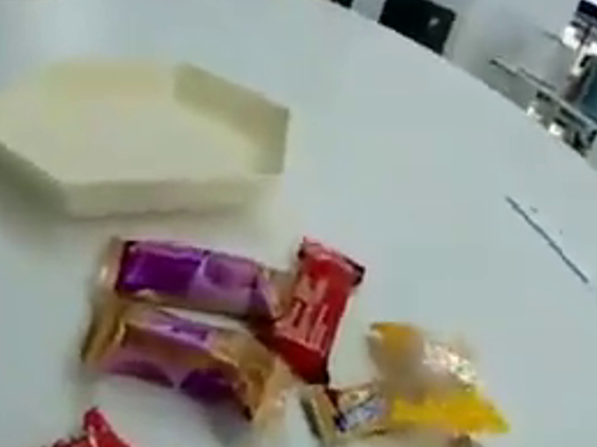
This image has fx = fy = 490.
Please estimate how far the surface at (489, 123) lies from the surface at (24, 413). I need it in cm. Around 78.0cm, point to point.
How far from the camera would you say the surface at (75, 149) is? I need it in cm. Close to 28.7cm.
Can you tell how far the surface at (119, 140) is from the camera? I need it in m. About 0.309m.
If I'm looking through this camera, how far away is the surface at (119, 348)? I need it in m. Around 0.157m.
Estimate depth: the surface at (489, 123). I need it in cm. Roughly 75.8cm from the viewpoint.
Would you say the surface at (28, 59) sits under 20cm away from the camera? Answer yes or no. No
